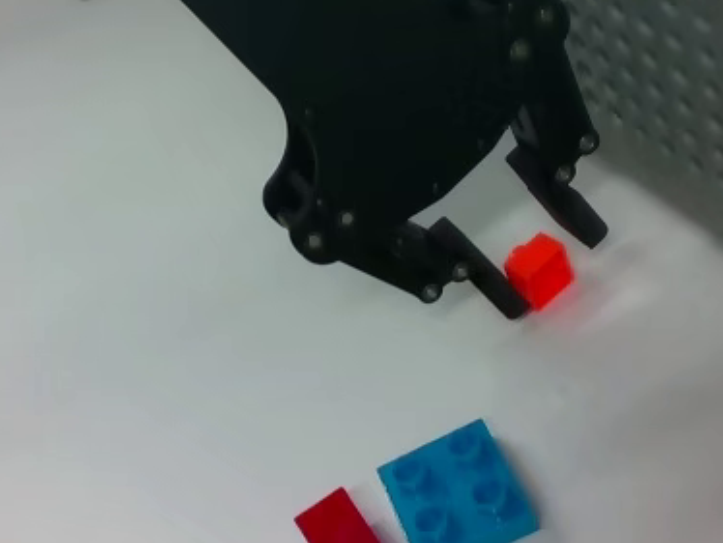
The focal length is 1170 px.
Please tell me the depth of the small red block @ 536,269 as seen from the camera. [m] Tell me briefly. The estimated depth of the small red block @ 536,269 from the camera is 0.335 metres.
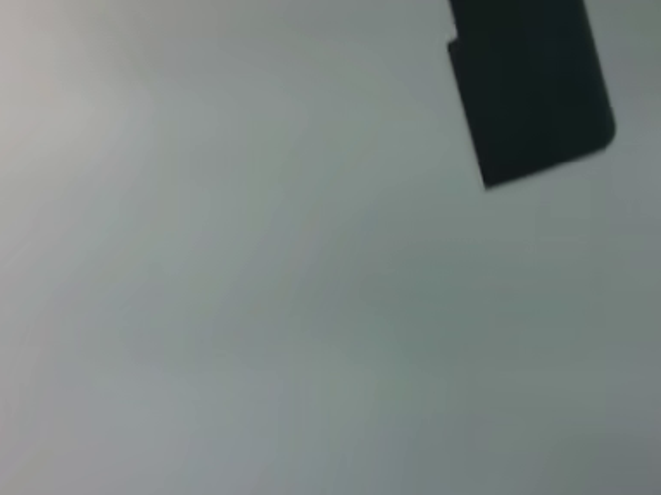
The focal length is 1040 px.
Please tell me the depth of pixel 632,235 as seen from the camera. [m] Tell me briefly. The estimated depth of pixel 632,235 from the camera is 0.254 metres.
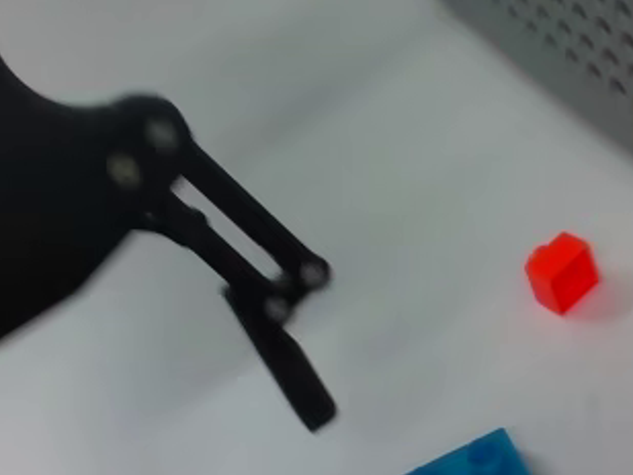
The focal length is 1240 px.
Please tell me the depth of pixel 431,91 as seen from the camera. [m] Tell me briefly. The estimated depth of pixel 431,91 from the camera is 0.426 metres.
